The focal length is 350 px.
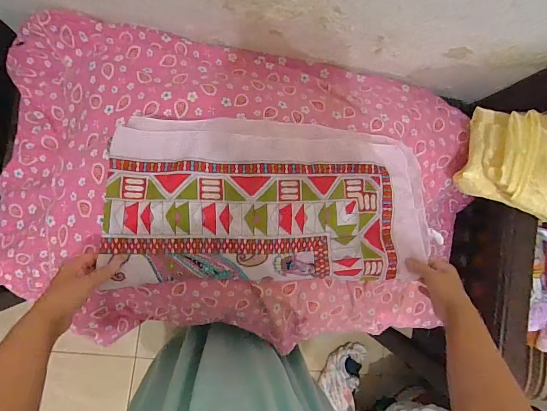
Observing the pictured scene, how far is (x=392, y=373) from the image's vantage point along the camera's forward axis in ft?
3.746

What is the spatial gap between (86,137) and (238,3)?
32.8cm

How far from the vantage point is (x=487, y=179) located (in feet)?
1.965

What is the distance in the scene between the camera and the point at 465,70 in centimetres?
66.4

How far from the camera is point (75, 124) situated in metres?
0.615

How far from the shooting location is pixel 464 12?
52.1cm

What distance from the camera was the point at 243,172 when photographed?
518 mm

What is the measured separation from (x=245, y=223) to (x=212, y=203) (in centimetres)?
5.7

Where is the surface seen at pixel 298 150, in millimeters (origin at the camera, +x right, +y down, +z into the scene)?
(38, -84, 535)

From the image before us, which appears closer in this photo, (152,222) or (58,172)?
(152,222)

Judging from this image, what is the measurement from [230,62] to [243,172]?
282 mm

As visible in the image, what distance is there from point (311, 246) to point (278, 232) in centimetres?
5.8

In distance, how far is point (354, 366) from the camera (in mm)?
1129

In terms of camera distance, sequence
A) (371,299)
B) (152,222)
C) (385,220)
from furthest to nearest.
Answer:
(371,299)
(385,220)
(152,222)

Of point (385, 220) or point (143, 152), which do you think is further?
point (385, 220)

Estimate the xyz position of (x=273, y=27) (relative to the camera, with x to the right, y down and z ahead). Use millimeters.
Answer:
(0, -309, 610)

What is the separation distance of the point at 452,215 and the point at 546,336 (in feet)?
1.015

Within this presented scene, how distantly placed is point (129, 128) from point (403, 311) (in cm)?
62.4

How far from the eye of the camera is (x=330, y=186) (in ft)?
1.805

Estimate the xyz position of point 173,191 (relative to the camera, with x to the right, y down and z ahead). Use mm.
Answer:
(-144, -20, 506)

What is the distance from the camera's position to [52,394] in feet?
3.137

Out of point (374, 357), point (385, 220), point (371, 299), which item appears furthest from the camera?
point (374, 357)

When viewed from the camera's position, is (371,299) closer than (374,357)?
Yes
